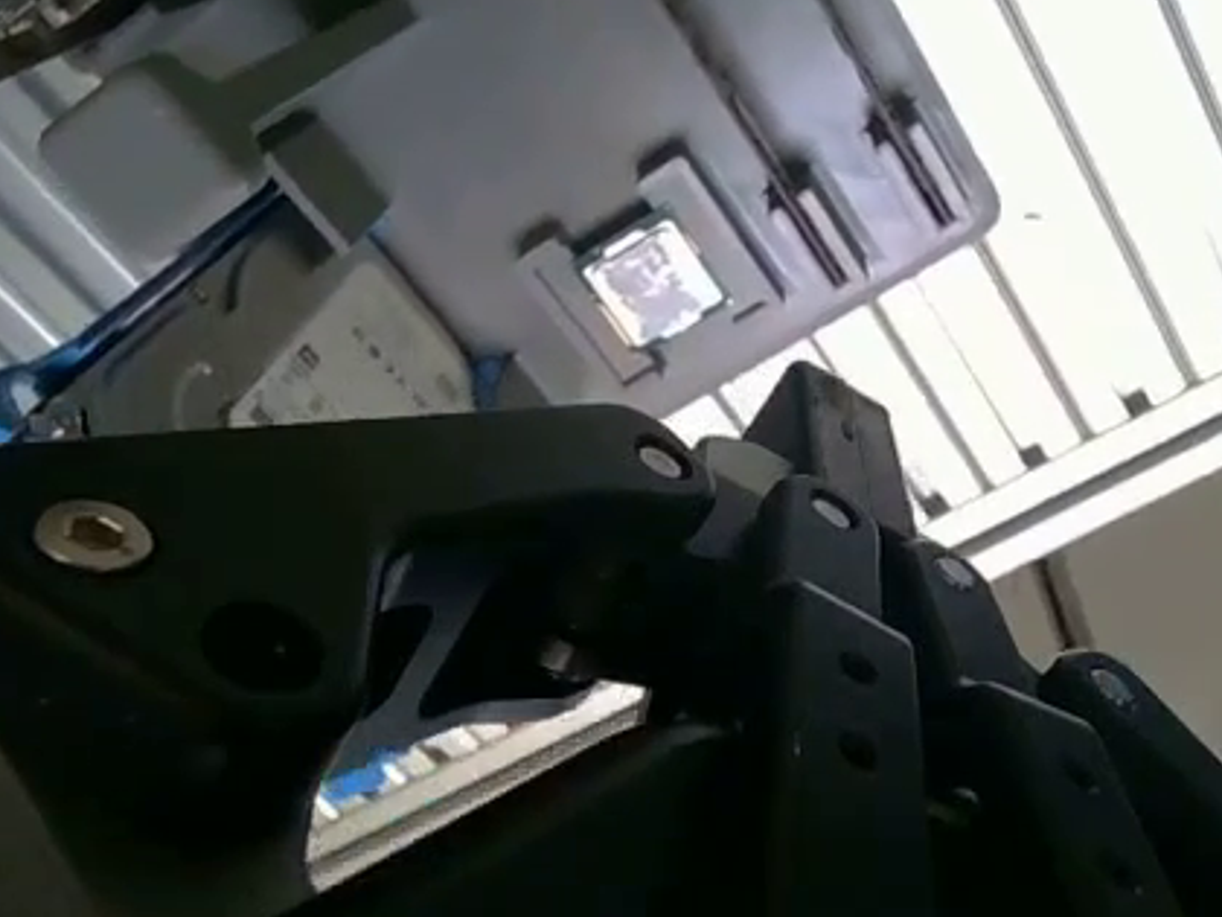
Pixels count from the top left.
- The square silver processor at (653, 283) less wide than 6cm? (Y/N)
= Y.
